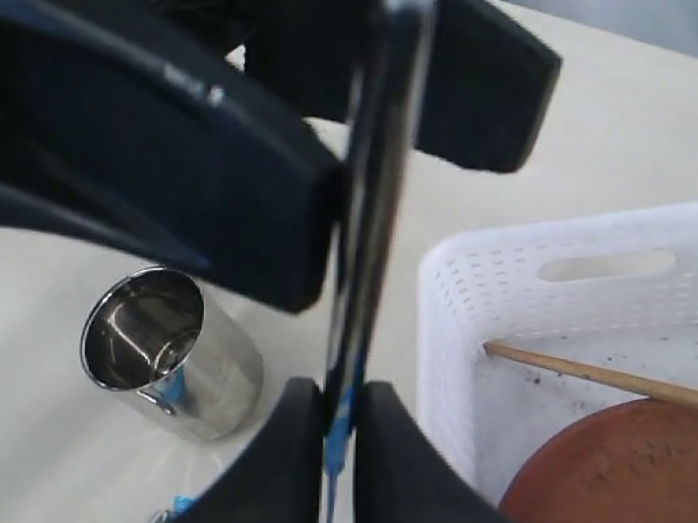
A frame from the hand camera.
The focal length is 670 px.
<question>What is the length of the cup at its widest or tallest, whichever is longer? Give it in millimeters. Roughly is fine.</question>
<answer>The overall length of the cup works out to 96mm.</answer>
<question>Width of the cup please. Give it in millimeters. Roughly is fine.</question>
<answer>The width across the cup works out to 62mm.</answer>
<question>camera to the basket distance pls
Give it in millimeters. Roughly is fine.</question>
<answer>The camera's distance to the basket comes out to 297mm.</answer>
<question>Report the depth value at the cup. Give it in millimeters. Roughly is fine.</question>
<answer>Measured from the camera, the cup is 355mm away.</answer>
